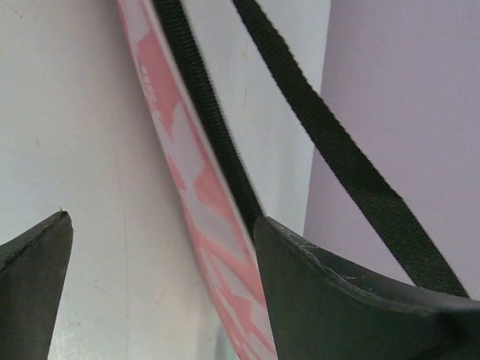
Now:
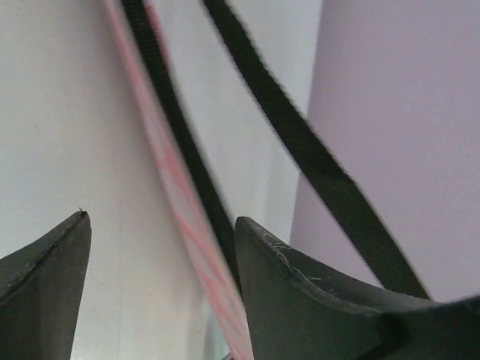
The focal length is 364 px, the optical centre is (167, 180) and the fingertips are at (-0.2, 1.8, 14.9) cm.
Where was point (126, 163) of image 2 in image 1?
[131, 171]
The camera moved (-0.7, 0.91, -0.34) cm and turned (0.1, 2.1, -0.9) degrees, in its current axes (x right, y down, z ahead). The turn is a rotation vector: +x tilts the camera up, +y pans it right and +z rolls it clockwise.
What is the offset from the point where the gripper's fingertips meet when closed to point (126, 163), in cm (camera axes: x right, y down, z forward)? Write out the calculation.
Match in image 1: (131, 171)
Lens distortion: small
Corrected for the turn = (131, 171) rotated by (-0.1, -2.1, 0.9) degrees = (118, 171)
Parallax in x = 118 - 126 = -8 px, too small to triangulate
Depth: about 31.4 cm
Right of the camera = (x - centre x) * depth / focal length = (126 - 167) * 31.4 / 364 = -3.5 cm
Down from the camera = (y - centre y) * depth / focal length = (163 - 180) * 31.4 / 364 = -1.5 cm
Offset = (right, down, depth) - fingertips = (-3.5, -1.5, 31.4) - (-0.2, 1.8, 14.9) = (-3.3, -3.3, 16.5) cm
Is that point where the fingertips would close? no
